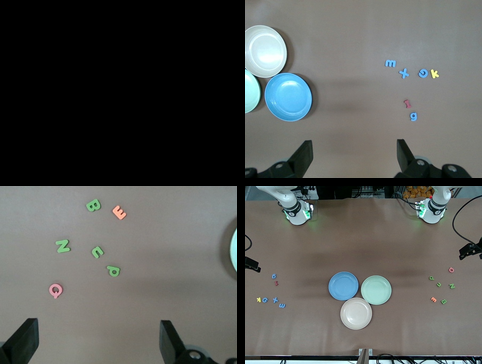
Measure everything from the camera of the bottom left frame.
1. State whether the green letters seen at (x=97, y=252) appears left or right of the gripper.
left
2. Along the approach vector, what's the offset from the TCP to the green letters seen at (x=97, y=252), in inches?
roughly 14.6 in
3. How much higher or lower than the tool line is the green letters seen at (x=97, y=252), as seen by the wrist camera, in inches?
up by 1.1 in
